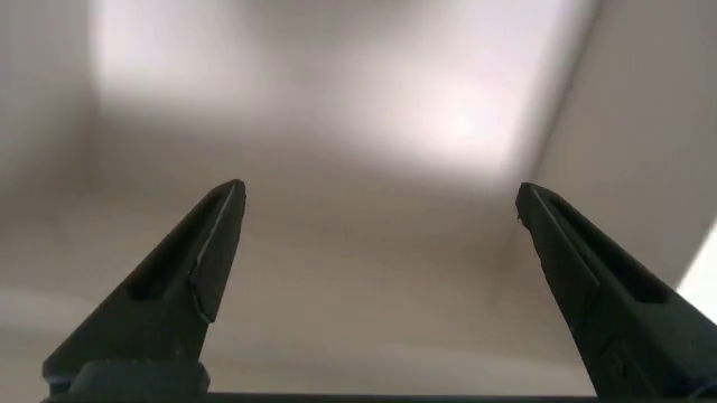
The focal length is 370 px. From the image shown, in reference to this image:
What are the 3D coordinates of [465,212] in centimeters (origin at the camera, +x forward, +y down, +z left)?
(30.6, 0.9, -8.9)

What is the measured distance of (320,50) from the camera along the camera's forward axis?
0.263 metres

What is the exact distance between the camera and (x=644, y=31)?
0.209 m

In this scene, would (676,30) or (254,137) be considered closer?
(676,30)

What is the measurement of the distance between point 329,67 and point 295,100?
0.119 ft

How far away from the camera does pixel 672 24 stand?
0.633 feet

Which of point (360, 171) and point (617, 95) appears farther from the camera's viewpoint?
point (360, 171)

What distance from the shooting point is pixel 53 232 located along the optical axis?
23.9cm

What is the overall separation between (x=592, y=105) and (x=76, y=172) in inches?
13.90

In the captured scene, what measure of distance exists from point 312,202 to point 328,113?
74mm

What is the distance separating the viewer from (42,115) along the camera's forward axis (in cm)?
21.8

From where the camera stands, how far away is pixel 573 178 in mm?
243

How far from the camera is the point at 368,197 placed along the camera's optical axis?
310 mm

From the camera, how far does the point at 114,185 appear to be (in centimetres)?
29.3

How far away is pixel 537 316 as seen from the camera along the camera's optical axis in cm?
25.0

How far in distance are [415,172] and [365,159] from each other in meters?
0.042

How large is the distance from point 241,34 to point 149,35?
0.063 metres

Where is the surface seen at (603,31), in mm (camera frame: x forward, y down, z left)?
(241, -111, -161)

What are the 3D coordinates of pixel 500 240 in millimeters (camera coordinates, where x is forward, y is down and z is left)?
(315, 33, -122)

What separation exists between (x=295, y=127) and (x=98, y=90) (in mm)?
138
